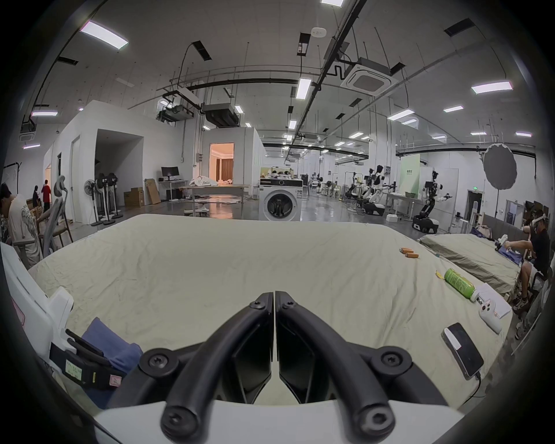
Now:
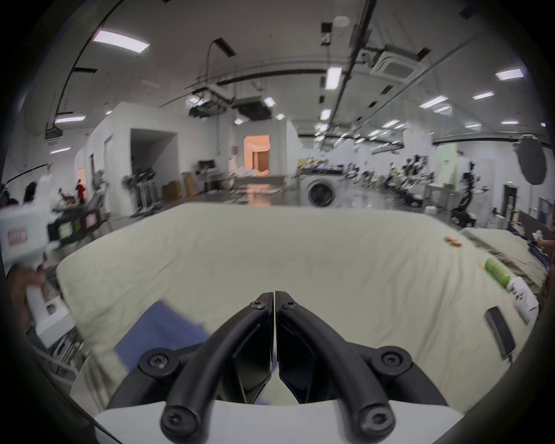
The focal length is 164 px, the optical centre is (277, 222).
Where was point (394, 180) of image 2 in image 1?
[357, 190]
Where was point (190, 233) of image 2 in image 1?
[138, 249]
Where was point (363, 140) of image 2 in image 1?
[328, 151]
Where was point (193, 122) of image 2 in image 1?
[160, 126]
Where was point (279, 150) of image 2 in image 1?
[244, 159]
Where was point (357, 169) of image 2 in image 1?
[321, 179]
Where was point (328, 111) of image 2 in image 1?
[295, 121]
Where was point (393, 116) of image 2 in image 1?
[359, 128]
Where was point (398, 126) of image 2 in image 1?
[364, 138]
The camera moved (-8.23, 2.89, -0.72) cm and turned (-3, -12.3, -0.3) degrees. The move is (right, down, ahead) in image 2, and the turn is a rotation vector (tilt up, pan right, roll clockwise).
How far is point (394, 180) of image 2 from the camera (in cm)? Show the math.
Match in image 1: (357, 190)
Lens distortion: too large to triangulate
Depth ≈ 668.2 cm
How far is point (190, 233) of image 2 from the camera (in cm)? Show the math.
Match in image 1: (138, 249)
Lens distortion: too large to triangulate
Depth ≈ 63.4 cm
